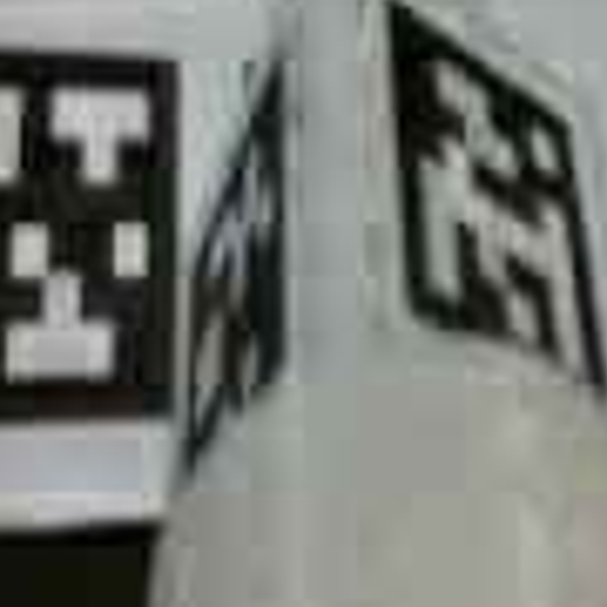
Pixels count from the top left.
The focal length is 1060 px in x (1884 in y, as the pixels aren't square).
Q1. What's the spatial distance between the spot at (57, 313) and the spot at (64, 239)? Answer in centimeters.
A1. Around 0.9 centimeters, point to point.

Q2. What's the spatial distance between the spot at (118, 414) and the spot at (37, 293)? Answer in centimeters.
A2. Around 2.0 centimeters, point to point.

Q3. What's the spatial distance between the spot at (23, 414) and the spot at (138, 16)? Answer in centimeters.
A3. Around 5.5 centimeters, point to point.

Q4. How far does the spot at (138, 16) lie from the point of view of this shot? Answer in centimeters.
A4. The camera is 21.2 centimeters from the spot at (138, 16).

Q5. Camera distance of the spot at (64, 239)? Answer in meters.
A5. About 0.193 meters.

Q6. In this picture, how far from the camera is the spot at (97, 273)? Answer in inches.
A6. The spot at (97, 273) sits about 7.5 inches away.

